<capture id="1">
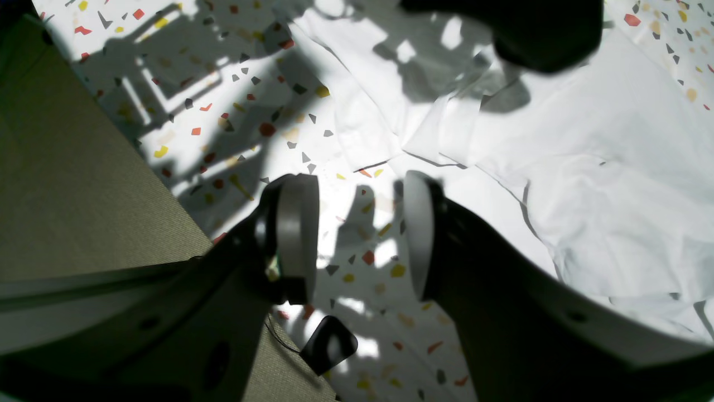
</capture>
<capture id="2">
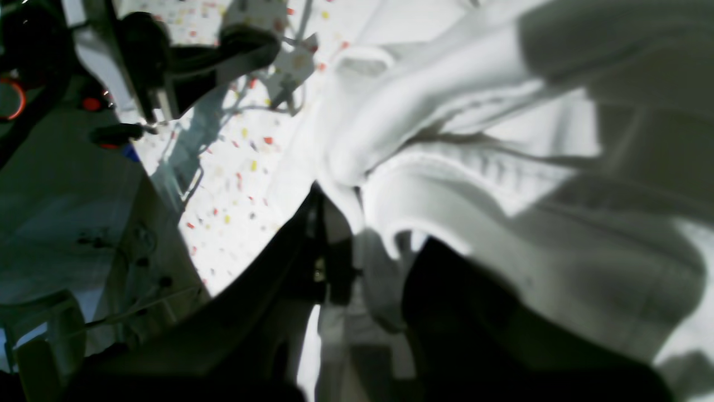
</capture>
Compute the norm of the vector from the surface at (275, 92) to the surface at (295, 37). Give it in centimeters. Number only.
6.1
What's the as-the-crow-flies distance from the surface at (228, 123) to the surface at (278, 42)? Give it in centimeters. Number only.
11.5
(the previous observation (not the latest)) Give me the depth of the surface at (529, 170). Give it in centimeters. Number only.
26.5
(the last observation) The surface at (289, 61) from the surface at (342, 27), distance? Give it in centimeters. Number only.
7.1
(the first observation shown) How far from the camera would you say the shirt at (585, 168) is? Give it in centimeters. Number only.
26.4
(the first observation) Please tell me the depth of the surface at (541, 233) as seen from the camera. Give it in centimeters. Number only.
25.5
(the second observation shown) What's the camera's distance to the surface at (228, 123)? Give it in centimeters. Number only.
37.4
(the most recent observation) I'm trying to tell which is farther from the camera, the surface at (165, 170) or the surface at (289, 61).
surface at (165, 170)
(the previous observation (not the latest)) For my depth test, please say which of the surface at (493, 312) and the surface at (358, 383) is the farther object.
surface at (358, 383)
